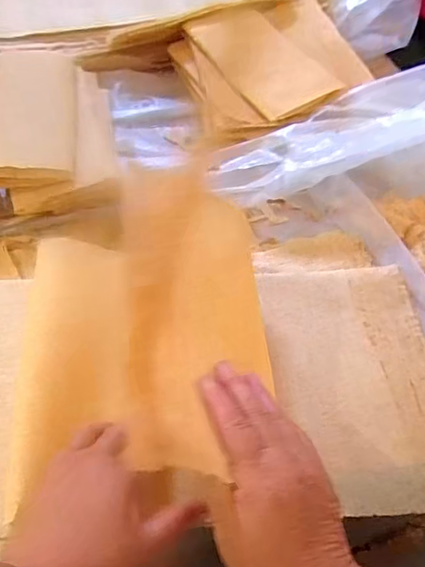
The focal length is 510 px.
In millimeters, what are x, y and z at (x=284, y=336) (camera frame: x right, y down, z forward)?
(73, 55, 516)

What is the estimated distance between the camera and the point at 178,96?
78.7 centimetres

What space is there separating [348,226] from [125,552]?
17.84 inches

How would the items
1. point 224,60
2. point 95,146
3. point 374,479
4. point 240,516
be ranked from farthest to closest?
point 224,60 → point 95,146 → point 374,479 → point 240,516

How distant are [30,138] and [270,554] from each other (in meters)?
0.52

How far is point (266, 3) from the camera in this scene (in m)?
0.83

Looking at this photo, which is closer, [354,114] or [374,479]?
[374,479]

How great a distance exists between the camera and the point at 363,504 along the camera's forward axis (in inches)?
16.76

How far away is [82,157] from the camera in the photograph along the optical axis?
0.60m

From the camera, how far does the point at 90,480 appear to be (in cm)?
35.1

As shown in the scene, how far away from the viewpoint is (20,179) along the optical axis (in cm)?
56.3

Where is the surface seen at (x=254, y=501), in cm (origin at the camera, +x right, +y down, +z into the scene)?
(2.5, 12.9, 29.3)

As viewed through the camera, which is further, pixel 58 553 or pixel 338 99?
pixel 338 99

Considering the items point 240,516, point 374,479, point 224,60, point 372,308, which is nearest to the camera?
point 240,516

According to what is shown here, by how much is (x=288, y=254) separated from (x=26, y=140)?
0.34m

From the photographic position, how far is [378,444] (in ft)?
1.49

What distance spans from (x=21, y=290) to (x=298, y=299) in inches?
11.54

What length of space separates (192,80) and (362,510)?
0.63 metres

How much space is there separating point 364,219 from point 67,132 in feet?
1.23

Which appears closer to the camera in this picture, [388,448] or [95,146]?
[388,448]

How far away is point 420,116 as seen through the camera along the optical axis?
25.74 inches

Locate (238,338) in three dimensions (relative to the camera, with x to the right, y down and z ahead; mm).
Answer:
(22, 46, 419)

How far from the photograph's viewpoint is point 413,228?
0.61 m
